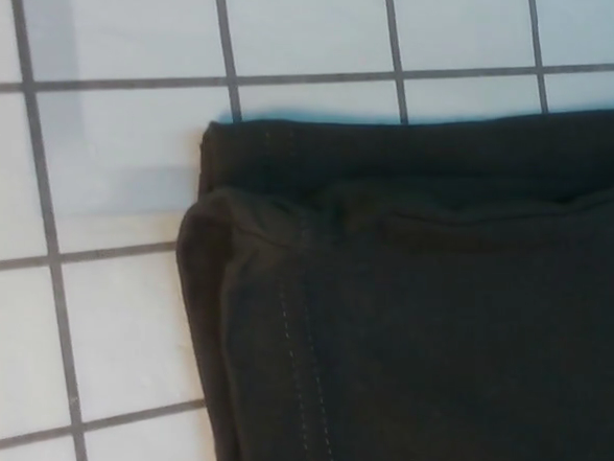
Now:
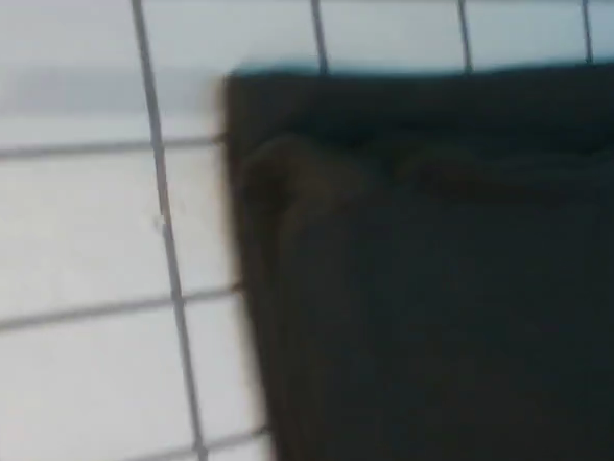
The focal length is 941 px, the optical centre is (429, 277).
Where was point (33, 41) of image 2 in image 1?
[136, 136]
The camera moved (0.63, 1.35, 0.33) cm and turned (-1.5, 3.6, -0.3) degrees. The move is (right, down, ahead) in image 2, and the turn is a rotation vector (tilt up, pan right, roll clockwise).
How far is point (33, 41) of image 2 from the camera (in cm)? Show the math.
Match in image 1: (136, 136)
Lens distortion: small
Corrected for the turn = (136, 136) rotated by (1.5, -3.6, 0.3) degrees = (69, 106)
Disparity in y = 106 − 41 = 65 px
Pixels from centre = 106 − 277 = -171 px
Depth = (focal length × move down − pixels from centre × move ahead) / disparity = (941 × 1.35 − (-171) × 0.33) / 65 = (1270.35 − (-56.43)) / 65 = 1326.78 / 65 = 20.4 cm
